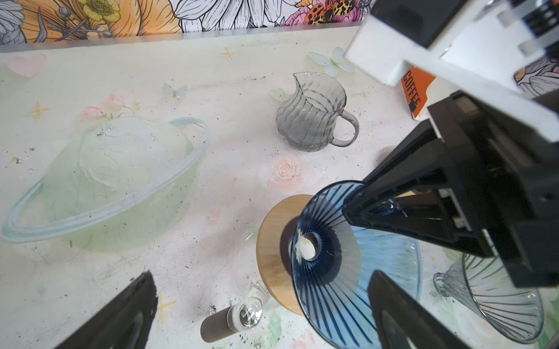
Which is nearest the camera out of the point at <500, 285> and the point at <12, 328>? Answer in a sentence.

It's the point at <12, 328>.

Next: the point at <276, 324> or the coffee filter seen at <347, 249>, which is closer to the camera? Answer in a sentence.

The coffee filter seen at <347, 249> is nearer.

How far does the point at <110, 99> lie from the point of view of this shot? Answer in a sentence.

Its depth is about 33.3cm.

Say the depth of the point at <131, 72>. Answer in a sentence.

The camera is 36.3cm from the point at <131, 72>.

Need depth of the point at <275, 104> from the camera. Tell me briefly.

Maybe 42.5cm.

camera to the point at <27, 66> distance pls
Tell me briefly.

Estimated at 31.4cm.

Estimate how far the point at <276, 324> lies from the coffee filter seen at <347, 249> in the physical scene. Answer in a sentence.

I'd say 16.7cm.

